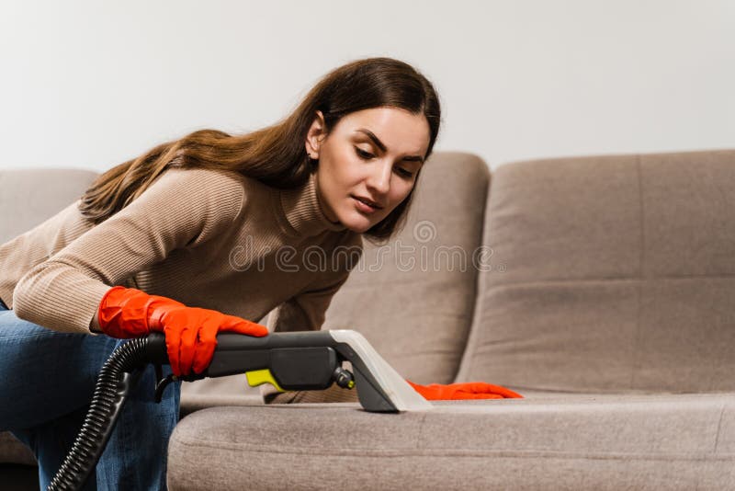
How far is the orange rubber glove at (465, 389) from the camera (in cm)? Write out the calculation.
Edge pixels: (416, 391), (515, 391)
Real span ≈ 16.7 cm
Span in the image = 515 - 416 = 99 px
Focal length ≈ 1690 px
Depth = focal length · real span / span in the image = 1690 · 16.7 / 99 = 285.1 cm
